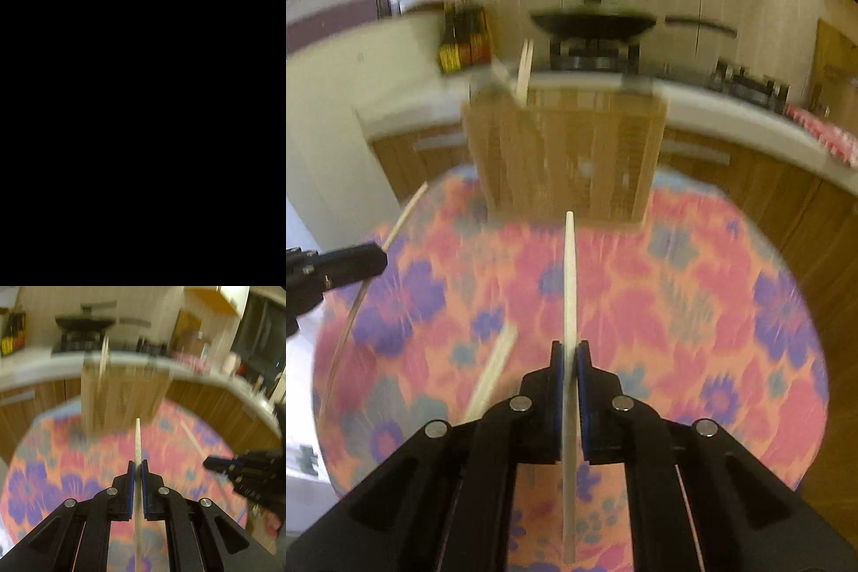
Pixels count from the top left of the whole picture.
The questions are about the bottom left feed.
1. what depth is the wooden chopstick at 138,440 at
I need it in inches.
Around 5.7 inches.
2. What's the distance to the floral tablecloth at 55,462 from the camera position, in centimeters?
20.9 centimeters.
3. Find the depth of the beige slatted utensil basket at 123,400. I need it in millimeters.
Approximately 250 millimeters.
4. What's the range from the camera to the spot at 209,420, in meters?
1.082 meters, roughly.
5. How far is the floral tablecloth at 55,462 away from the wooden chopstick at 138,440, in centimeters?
Straight line: 17.8 centimeters.
